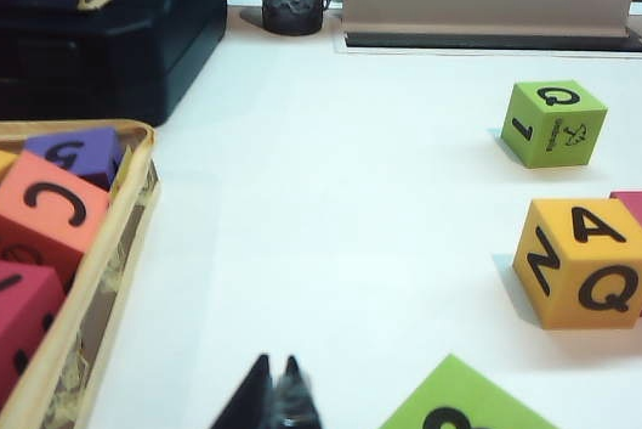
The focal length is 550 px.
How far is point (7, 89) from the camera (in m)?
0.421
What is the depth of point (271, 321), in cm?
29.2
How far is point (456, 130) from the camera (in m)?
0.474
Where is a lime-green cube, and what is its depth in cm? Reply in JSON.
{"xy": [555, 118], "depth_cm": 40.5}
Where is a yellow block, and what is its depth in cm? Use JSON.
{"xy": [587, 264], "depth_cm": 27.0}
